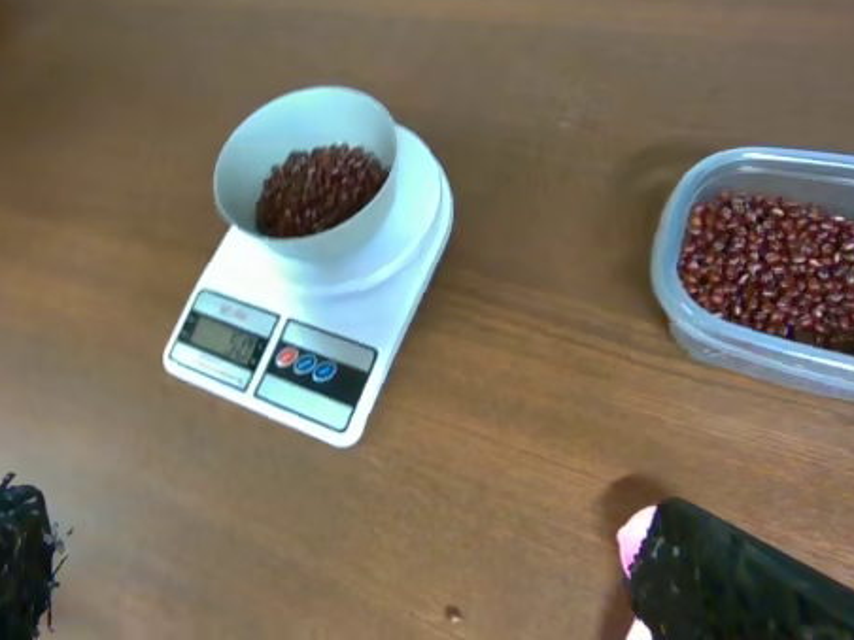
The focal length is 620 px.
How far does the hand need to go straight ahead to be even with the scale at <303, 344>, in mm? 275 mm
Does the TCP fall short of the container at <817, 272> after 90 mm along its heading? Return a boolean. true
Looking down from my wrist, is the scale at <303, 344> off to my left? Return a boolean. true
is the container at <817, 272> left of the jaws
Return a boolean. false
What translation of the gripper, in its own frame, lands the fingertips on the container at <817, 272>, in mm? 242 mm to the right, 49 mm down and 226 mm forward
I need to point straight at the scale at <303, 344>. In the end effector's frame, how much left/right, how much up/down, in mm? 34 mm to the left and 119 mm down
